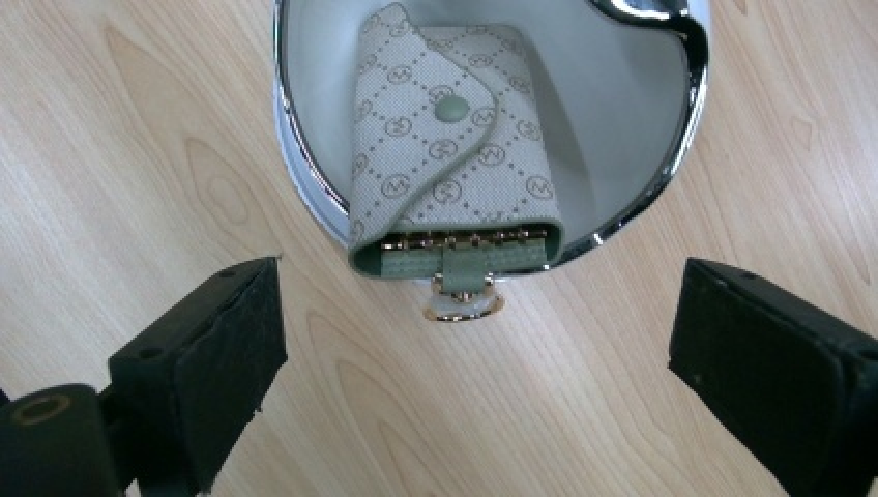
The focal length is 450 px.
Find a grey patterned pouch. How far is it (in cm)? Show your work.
Position in the image: (456, 216)
Edges: (355, 146), (546, 155)
Size in pixels = sqrt((546 - 355)**2 + (155 - 146)**2) = 191 px
Actual size ~ 5.9 cm
Distance = focal length * actual size / size in pixels = 450 * 5.9 / 191 = 13.9 cm
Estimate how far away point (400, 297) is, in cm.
22.6
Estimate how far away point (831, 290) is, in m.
0.265
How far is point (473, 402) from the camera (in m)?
0.238
